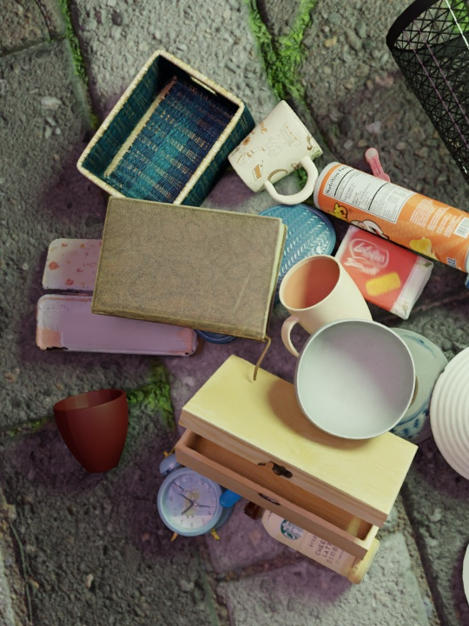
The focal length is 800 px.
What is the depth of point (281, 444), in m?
0.846
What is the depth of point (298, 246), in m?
0.952
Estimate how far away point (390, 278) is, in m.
0.958
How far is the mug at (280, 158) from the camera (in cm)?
98.7
